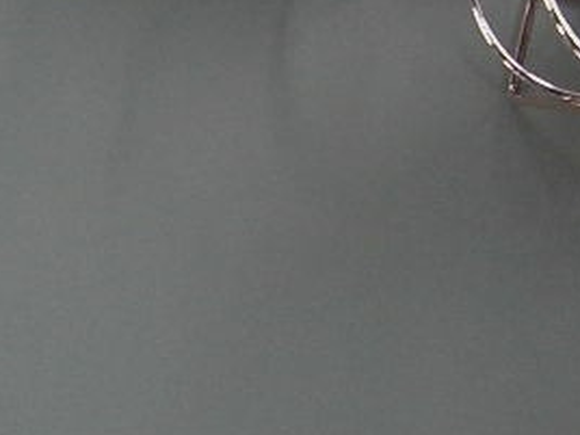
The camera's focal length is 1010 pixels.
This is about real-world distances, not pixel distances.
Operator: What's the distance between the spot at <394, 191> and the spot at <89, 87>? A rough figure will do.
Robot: 12 cm or so.
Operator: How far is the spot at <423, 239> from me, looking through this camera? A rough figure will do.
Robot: Roughly 38 cm from the viewpoint.
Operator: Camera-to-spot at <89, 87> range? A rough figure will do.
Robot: Around 36 cm.
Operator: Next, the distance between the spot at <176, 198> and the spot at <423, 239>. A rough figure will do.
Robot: About 9 cm, straight-line.
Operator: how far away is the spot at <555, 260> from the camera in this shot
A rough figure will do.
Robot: That's 39 cm.
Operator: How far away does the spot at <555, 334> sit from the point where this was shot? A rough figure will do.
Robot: I'd estimate 39 cm.
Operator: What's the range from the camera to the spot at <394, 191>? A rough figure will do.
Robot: The camera is 38 cm from the spot at <394, 191>.
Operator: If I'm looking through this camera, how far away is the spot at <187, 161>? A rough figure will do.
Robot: 37 cm from the camera.
